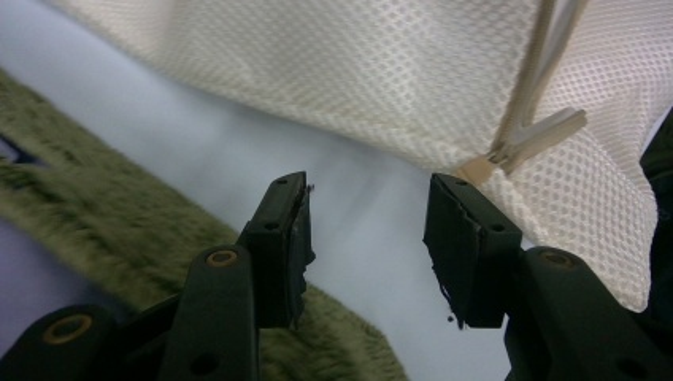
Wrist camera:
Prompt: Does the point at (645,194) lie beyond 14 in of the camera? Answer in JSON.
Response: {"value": false}

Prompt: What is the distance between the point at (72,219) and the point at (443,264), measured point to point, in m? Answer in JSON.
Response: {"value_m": 0.096}

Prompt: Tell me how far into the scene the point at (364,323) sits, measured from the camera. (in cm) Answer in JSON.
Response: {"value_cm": 19.0}

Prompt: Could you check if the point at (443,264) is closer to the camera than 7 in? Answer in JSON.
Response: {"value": true}

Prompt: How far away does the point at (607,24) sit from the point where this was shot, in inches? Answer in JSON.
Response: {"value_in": 8.1}

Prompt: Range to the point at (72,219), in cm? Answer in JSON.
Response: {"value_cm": 8.6}

